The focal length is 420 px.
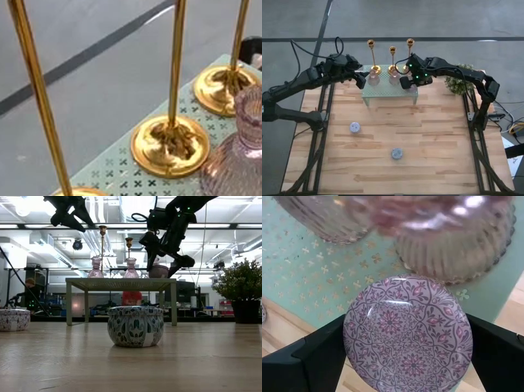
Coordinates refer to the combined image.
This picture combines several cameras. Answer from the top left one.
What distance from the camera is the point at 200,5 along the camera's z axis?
7.507ft

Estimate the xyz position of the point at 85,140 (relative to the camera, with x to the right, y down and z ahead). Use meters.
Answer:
(-0.174, 0.168, 1.632)

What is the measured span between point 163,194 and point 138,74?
1591 mm

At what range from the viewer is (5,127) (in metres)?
1.697

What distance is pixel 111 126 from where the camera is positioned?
1.677 metres

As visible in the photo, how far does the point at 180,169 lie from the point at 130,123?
4.453 ft

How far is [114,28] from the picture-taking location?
217.4cm

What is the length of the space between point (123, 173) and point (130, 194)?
0.068 ft

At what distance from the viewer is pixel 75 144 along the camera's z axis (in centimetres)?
161.8

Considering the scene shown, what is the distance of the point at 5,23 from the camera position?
2.236 m

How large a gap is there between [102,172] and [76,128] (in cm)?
135.4

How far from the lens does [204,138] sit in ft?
1.154

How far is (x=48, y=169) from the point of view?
1.527m

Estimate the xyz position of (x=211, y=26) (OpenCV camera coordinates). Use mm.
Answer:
(410, -358, 2145)
